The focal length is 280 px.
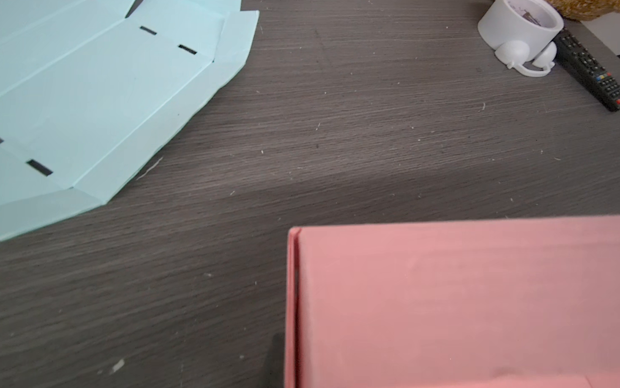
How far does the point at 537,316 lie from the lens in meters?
0.066

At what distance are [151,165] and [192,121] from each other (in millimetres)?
49

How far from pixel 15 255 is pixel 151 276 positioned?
0.077 metres

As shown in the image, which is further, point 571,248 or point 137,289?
point 137,289

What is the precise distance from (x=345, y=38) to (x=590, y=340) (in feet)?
1.097

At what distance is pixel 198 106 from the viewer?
0.659 ft

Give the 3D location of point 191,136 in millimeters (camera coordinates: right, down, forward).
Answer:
(-95, -43, 220)

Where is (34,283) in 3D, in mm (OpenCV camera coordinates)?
(-156, 47, 151)

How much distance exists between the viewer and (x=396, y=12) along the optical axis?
0.387 m

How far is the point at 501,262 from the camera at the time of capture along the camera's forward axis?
0.242 ft

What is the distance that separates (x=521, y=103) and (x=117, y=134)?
42.6cm

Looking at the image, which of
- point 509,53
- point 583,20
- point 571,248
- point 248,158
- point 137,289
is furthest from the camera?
point 583,20

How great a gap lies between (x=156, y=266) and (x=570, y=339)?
18.6cm

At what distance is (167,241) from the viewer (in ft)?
0.589

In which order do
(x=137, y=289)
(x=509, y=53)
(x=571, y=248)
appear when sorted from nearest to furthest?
(x=571, y=248), (x=137, y=289), (x=509, y=53)

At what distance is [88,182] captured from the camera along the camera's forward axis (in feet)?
0.572

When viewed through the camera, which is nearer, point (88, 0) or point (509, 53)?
point (88, 0)

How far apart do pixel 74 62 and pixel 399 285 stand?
0.940 feet

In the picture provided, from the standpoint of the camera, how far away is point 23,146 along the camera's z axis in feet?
0.583

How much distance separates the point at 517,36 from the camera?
0.376m

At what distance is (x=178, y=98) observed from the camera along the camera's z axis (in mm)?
216

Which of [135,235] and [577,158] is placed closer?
[135,235]

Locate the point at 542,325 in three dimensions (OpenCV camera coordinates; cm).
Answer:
(5.0, 2.7, 6.5)
